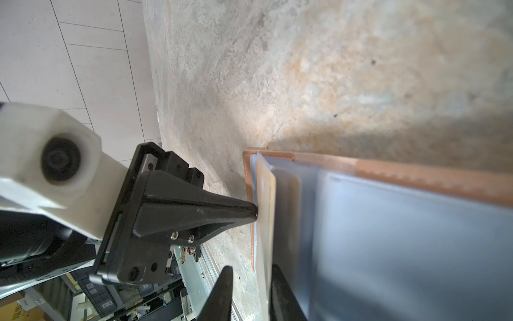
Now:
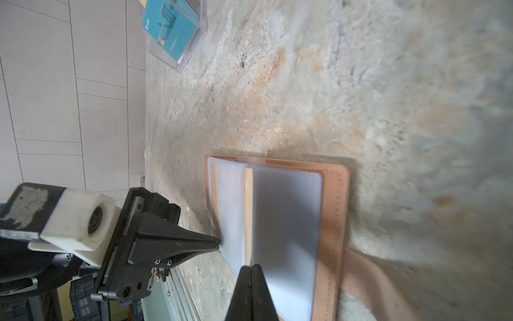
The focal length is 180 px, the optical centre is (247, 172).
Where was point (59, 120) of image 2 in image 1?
[54, 82]
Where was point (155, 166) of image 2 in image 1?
[171, 136]
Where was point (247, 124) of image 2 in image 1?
[370, 109]
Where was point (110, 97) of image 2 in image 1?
[105, 47]
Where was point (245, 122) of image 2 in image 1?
[363, 101]
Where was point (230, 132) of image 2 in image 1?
[309, 118]
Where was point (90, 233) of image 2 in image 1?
moved
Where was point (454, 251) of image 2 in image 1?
out of view
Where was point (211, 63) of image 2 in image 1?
out of view
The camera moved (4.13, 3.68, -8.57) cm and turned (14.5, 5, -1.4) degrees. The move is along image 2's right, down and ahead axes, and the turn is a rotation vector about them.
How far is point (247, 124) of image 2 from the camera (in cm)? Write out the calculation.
Same point in image 1: (370, 109)
Lens distortion: small
With the camera's turn undone = (370, 109) rotated by (-14.5, -5, 1.4) degrees = (344, 161)
Parallax in x = 344 - 247 = 97 px
Pixels from centre = 344 - 247 = 97 px
Depth = (focal length * move right - pixels from centre * move ahead) / parallax = (180 * 4.13 - 97 * (-8.57)) / 97 = (743.4 - (-831.29)) / 97 = 1574.69 / 97 = 16.2 cm
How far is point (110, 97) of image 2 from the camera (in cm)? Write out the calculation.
Same point in image 1: (105, 47)
Lens distortion: small, but non-square pixels can throw off triangulation
Estimated depth ≈ 56.9 cm
